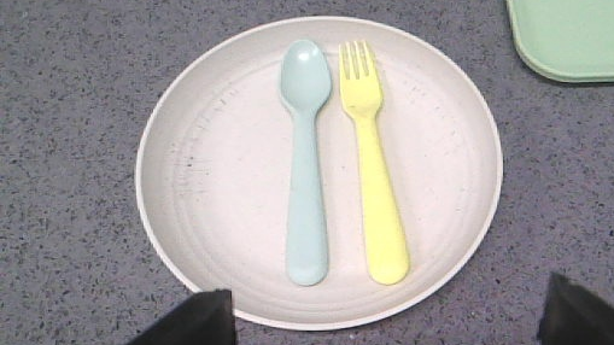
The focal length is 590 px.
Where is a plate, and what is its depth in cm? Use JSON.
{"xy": [215, 147], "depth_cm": 35.3}
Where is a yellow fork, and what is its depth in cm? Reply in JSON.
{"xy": [360, 85], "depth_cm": 37.2}
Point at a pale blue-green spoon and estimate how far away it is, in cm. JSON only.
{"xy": [307, 82], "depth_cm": 36.8}
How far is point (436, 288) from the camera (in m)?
0.292
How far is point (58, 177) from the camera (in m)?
0.342
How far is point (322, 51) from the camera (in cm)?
38.3
